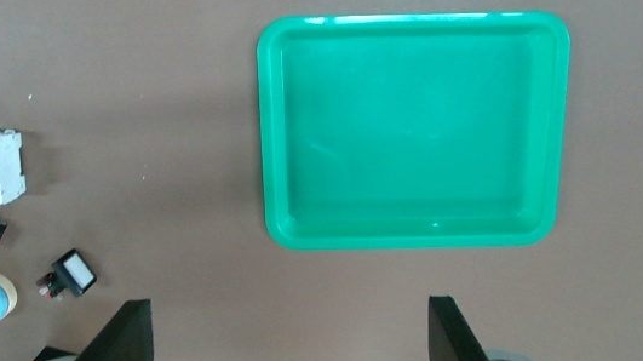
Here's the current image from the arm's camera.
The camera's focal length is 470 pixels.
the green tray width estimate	13.0 inches.
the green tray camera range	21.1 inches.
